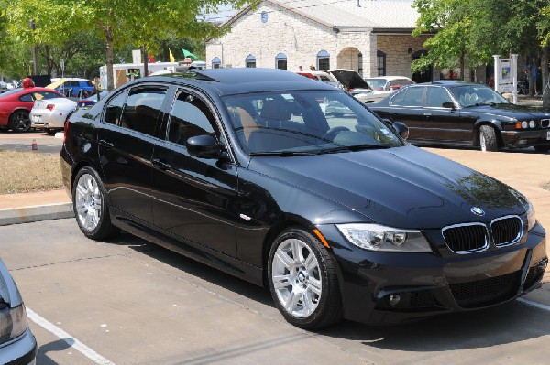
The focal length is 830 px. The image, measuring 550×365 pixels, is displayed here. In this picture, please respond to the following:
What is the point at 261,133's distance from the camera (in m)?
6.43

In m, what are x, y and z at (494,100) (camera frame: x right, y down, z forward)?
(4.62, -1.74, 17.52)

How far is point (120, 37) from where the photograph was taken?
23141 millimetres

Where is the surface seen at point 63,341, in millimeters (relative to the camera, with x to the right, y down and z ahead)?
(-1367, 1032, 5387)

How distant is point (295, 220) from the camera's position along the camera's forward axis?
5.54m

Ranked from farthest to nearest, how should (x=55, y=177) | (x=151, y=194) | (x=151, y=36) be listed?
(x=151, y=36)
(x=55, y=177)
(x=151, y=194)

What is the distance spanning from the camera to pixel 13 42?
38.9 metres

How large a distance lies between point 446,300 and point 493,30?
31.6 meters

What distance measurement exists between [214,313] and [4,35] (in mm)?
38031

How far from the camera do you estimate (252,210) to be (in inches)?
234

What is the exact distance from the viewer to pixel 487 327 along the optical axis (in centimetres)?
567

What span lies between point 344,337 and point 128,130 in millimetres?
3176

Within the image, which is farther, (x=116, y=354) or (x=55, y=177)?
(x=55, y=177)

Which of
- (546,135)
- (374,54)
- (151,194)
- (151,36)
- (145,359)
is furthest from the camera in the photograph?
(374,54)

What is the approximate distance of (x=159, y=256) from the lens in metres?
7.75

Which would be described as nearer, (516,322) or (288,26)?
(516,322)

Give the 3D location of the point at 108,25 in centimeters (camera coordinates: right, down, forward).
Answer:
(-434, -411, 2172)

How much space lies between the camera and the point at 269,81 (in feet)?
23.1

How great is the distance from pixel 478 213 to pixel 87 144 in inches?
166

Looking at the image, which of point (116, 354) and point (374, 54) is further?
point (374, 54)

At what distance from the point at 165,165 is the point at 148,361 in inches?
88.3

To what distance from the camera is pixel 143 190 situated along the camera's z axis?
23.6ft

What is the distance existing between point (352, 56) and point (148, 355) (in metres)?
47.9
